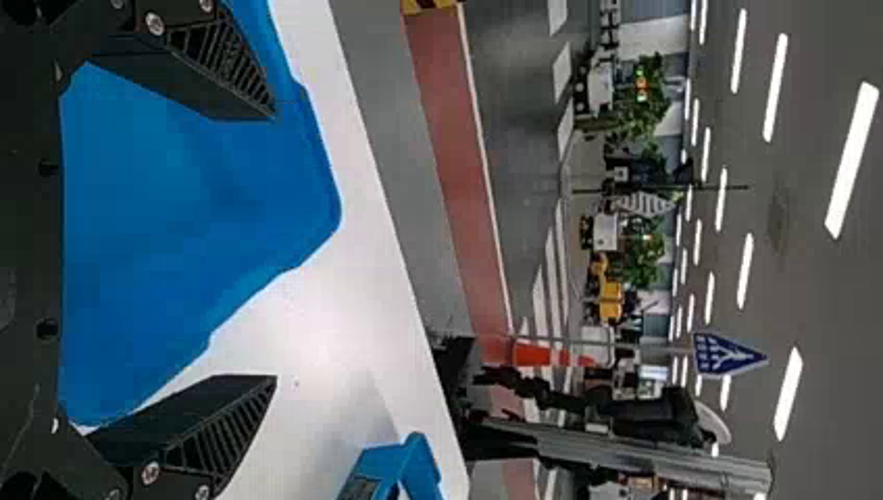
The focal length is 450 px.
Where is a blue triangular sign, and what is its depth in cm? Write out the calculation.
Pixel: (725, 359)
Endpoints: (694, 355), (765, 355)
Apparent size = 765 - 694 = 71 px
True size ≈ 51.0 cm
Distance from the camera = focal length × true size / apparent size = 450 × 51.0 / 71 = 323.2 cm
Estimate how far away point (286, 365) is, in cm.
43.8
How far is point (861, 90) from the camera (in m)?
3.494
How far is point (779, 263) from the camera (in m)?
5.243
